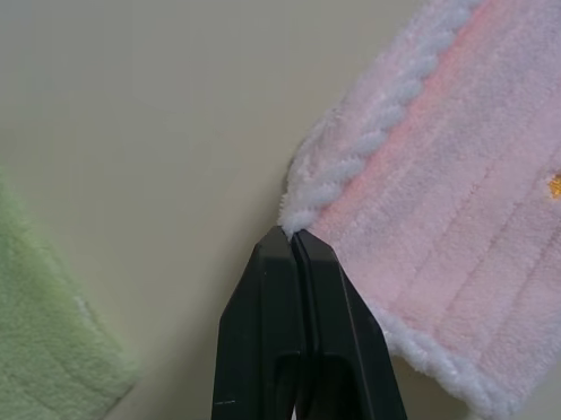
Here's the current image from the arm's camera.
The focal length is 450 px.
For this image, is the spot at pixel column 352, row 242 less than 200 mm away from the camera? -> Yes
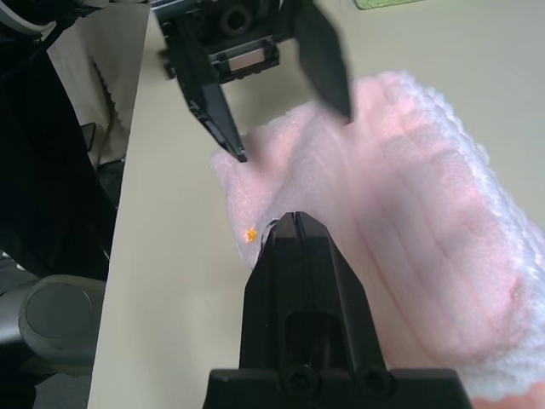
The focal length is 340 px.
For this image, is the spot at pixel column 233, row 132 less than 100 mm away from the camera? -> No
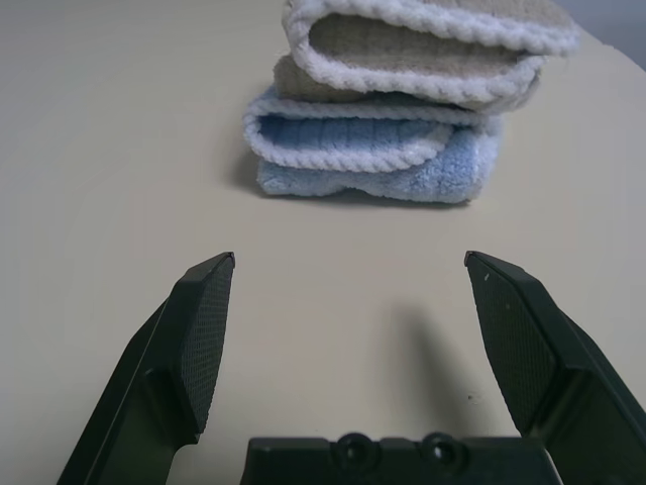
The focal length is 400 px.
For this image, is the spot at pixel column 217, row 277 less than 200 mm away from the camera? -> Yes
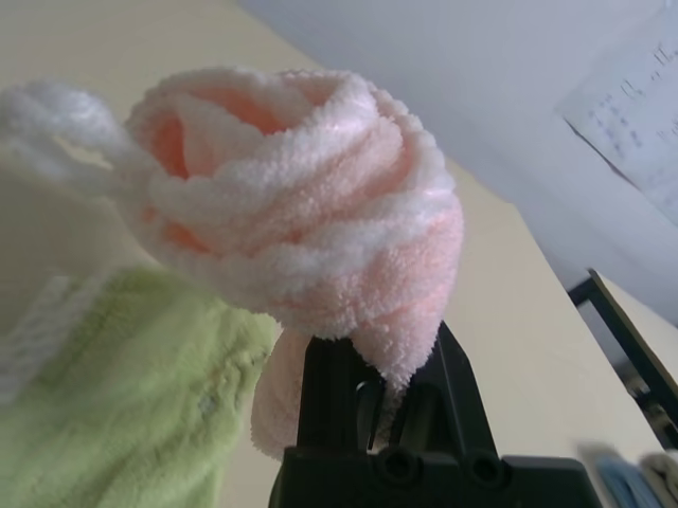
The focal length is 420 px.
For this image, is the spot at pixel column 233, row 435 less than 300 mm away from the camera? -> Yes
